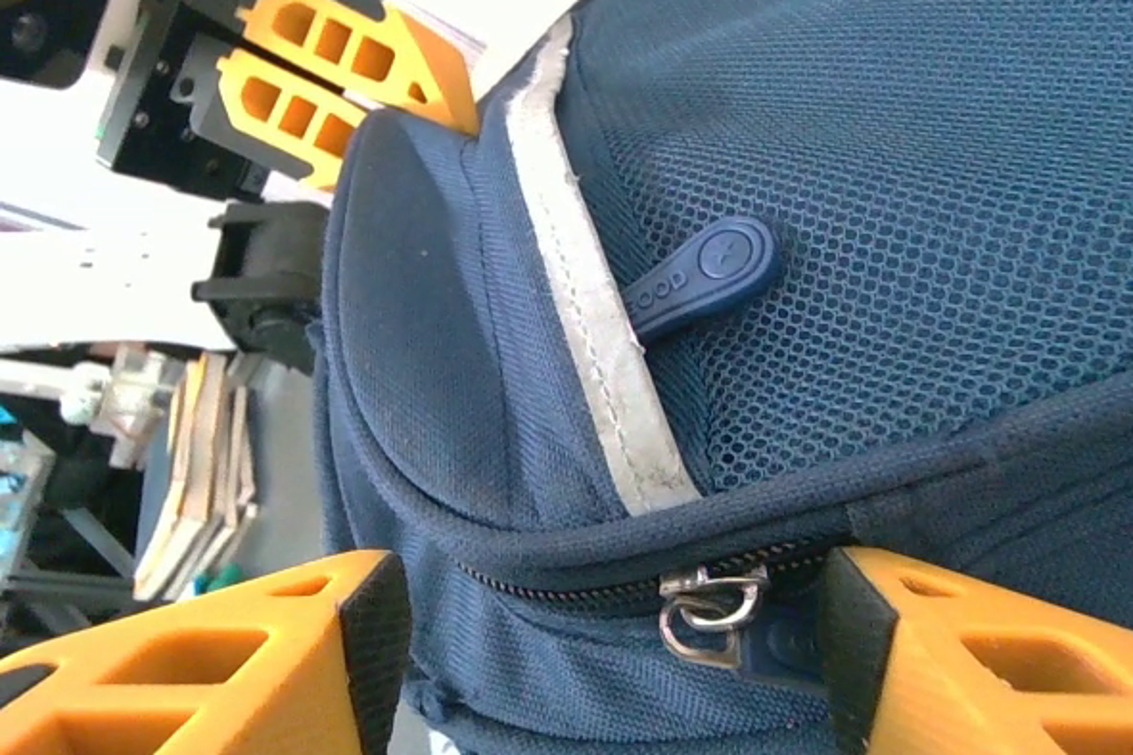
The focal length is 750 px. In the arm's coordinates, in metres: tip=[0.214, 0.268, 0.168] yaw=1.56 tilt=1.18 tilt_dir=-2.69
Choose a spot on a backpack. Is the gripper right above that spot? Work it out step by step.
Backpack: at (944, 388)
Going straight down, the gripper lands at: (642, 601)
Error right in the picture ≈ 0.037 m
Error up in the picture ≈ 0.022 m
Picture right, in the arm's axes = (cos(yaw), sin(yaw)) = (cos(1.56), sin(1.56)) = (0.011, 1.000)
Picture up, in the arm's axes = (-sin(yaw), cos(yaw)) = (-1.000, 0.011)
Move = error right · picture right + error up · picture up = 0.037 · (0.011, 1.000) + 0.022 · (-1.000, 0.011) = (-0.022, 0.037) m
New position = tip + move = (0.214, 0.268) + (-0.022, 0.037) = (0.192, 0.305) m
Length of the move = √((-0.022)² + 0.037²) = 0.043 m
Lined up (within 0.02 m)? 0.043 ≥ 0.02, so no
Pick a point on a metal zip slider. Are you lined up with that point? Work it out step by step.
Metal zip slider: at (714, 604)
Going straight down, the gripper lands at: (642, 601)
Error right in the picture ≈ 0.005 m
Error up in the picture ≈ -0.001 m
Picture right, in the arm's axes = (cos(yaw), sin(yaw)) = (cos(1.56), sin(1.56)) = (0.011, 1.000)
Picture up, in the arm's axes = (-sin(yaw), cos(yaw)) = (-1.000, 0.011)
Move = error right · picture right + error up · picture up = 0.005 · (0.011, 1.000) + (-0.001) · (-1.000, 0.011) = (0.001, 0.005) m
New position = tip + move = (0.214, 0.268) + (0.001, 0.005) = (0.215, 0.273) m
Length of the move = √(0.001² + 0.005²) = 0.005 m
Lined up (within 0.02 m)? 0.005 < 0.02, so yes
